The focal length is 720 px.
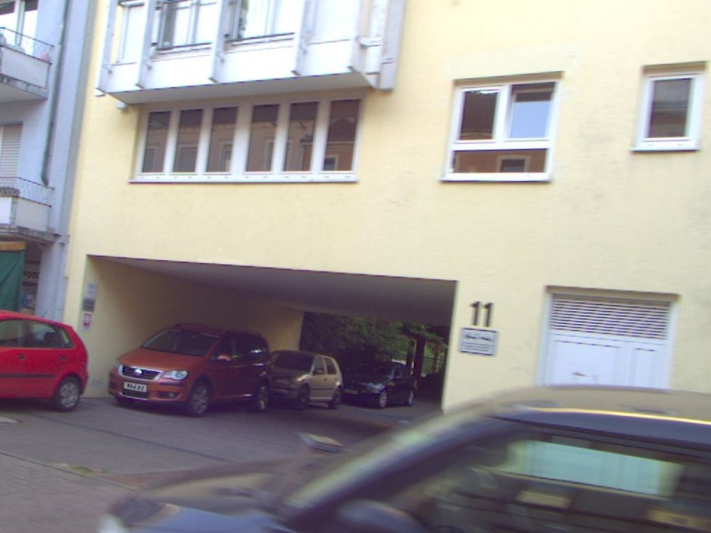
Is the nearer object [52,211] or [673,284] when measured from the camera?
[673,284]

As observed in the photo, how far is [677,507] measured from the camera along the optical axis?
9.80 ft

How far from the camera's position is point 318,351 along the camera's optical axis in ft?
75.5

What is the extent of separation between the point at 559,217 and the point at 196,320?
30.2ft

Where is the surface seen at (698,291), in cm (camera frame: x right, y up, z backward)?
(401, -33, -932)

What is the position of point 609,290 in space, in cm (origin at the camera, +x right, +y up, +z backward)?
(314, -33, -970)

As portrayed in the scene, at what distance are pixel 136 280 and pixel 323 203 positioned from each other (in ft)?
17.1

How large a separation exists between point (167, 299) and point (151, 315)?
0.60 metres

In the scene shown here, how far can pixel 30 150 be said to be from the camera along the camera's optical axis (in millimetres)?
13977

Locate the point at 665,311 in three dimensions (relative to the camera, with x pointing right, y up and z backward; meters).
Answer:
(3.76, -0.57, -9.58)

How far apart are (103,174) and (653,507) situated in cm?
1197

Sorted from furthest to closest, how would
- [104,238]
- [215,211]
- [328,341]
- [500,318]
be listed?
[328,341]
[104,238]
[215,211]
[500,318]

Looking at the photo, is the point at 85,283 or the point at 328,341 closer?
the point at 85,283

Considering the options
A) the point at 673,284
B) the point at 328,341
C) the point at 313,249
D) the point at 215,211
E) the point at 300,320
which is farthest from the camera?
the point at 328,341

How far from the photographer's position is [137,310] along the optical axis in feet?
47.5

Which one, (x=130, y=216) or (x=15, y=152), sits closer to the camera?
(x=130, y=216)

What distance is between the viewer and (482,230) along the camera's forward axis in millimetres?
10362

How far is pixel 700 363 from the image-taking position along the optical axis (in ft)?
30.1

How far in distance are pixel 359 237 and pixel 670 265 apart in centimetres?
406

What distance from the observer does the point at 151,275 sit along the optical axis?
1487 centimetres

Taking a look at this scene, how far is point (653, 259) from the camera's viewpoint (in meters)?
9.55

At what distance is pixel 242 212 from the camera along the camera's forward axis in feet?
38.9

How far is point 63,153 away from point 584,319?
9.67m
